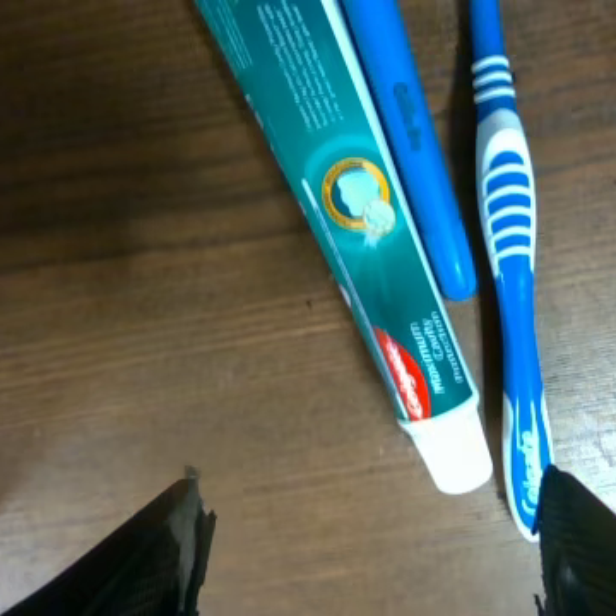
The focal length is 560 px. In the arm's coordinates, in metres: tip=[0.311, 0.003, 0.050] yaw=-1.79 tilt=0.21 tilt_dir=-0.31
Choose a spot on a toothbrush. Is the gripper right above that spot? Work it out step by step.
Toothbrush: at (502, 156)
Spot straight below the gripper: (344, 385)
Error right in the picture ~ 0.036 m
Error up in the picture ~ 0.060 m
Picture right, in the arm's axes = (cos(yaw), sin(yaw)) = (cos(-1.79), sin(-1.79)) = (-0.217, -0.976)
Picture up, in the arm's axes = (-sin(yaw), cos(yaw)) = (0.976, -0.217)
Move = error right * picture right + error up * picture up = 0.036 * (-0.217, -0.976) + 0.060 * (0.976, -0.217) = (0.051, -0.048) m
Goal = tip + move = (0.311, 0.003) + (0.051, -0.048) = (0.362, -0.045) m
Distance to move = sqrt(0.051**2 + (-0.048)**2) = 0.070 m
Lined up (within 0.02 m)? 0.070 >= 0.02, so no
